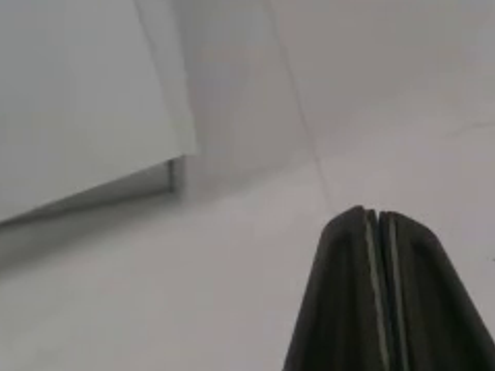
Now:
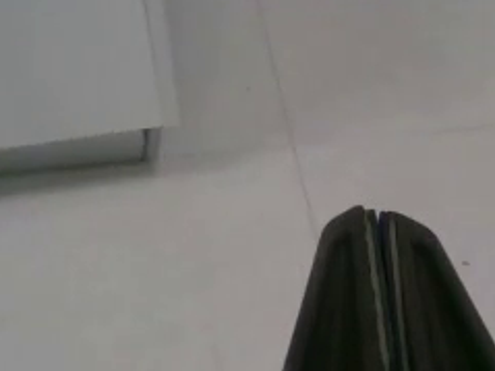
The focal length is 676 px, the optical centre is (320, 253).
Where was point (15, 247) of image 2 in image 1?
[56, 284]
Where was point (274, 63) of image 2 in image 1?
[293, 79]
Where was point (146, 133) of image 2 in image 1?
[170, 164]
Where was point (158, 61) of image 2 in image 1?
[171, 92]
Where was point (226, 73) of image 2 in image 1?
[247, 94]
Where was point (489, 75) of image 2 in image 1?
out of view
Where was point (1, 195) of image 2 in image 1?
[40, 236]
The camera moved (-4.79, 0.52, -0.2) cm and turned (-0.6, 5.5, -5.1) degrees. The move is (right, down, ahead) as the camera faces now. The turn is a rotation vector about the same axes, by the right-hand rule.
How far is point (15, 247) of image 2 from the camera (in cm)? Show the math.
Same point in image 1: (56, 284)
Lens distortion: small
Corrected for the turn = (56, 284) rotated by (0.6, -5.5, 5.1) degrees = (-23, 251)
Parallax in x = -23 − 15 = -38 px
Pixels from centre = -23 − 320 = -343 px
Depth = (focal length × move right − pixels from centre × move ahead) ÷ parallax = (676 × (-4.79) − (-343) × (-0.2)) ÷ (-38) = (-3238.04 − 68.6) ÷ (-38) = -3306.64 ÷ (-38) = 87.0 cm
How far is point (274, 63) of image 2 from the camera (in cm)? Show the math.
Same point in image 1: (293, 79)
Lens distortion: small
Corrected for the turn = (293, 79) rotated by (0.6, -5.5, 5.1) degrees = (244, 65)
Parallax in x = 244 − 274 = -30 px
Pixels from centre = 244 − 320 = -76 px
Depth = (focal length × move right − pixels from centre × move ahead) ÷ parallax = (676 × (-4.79) − (-76) × (-0.2)) ÷ (-30) = (-3238.04 − 15.2) ÷ (-30) = -3253.24 ÷ (-30) = 108.4 cm
